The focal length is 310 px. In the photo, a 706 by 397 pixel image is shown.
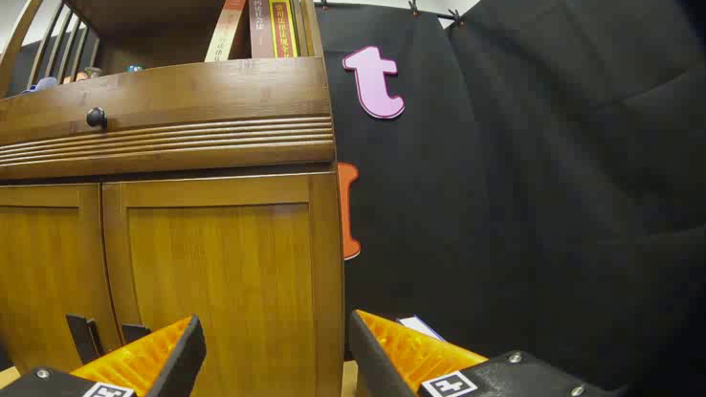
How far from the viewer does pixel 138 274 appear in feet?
0.93

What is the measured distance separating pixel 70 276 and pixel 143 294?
0.11m

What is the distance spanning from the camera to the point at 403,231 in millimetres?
939

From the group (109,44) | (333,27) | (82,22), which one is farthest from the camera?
(333,27)

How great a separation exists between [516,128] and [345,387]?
3.203 ft

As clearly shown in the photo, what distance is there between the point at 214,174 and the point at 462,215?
2.774 feet

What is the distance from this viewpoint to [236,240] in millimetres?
313

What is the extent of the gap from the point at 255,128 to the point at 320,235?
6.02 inches

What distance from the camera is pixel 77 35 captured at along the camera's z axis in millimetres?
477

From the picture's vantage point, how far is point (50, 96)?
0.24m

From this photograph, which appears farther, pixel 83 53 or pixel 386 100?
pixel 386 100

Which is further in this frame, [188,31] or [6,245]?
[188,31]

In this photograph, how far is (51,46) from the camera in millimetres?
356

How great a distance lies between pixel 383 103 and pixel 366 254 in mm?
540

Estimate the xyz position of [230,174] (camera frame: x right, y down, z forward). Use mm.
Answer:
(-134, -29, 315)

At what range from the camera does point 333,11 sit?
3.194ft

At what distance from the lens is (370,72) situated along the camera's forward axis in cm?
96.4

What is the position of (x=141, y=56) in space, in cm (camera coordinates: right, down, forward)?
(-56.3, -45.1, 61.1)

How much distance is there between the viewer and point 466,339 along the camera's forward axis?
949 mm

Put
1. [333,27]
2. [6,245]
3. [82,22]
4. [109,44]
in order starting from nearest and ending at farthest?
[6,245] < [82,22] < [109,44] < [333,27]

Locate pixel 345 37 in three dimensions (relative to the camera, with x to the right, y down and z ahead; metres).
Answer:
(0.010, -0.643, 0.963)

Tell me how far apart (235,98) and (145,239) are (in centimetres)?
21.7

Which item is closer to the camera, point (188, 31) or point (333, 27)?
point (188, 31)
